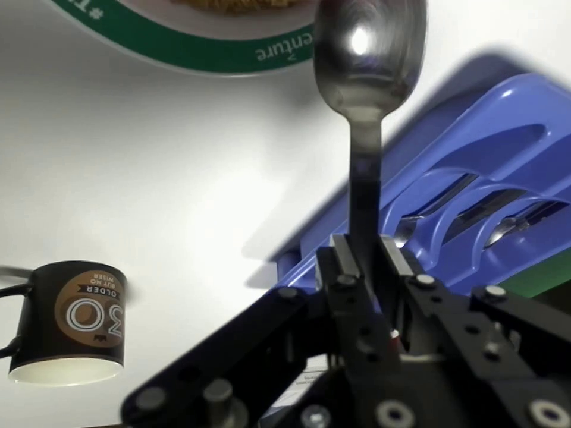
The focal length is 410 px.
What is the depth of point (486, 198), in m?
0.396
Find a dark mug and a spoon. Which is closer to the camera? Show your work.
Dark mug: pixel (64, 349), depth ~ 32.6 cm
Spoon: pixel (370, 31), depth ~ 13.8 cm
Compare the depths: 13.8 < 32.6
Closer to the camera: spoon
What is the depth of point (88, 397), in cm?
80.0
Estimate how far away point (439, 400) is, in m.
0.081
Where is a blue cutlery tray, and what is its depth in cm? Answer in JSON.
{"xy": [513, 150], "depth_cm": 27.5}
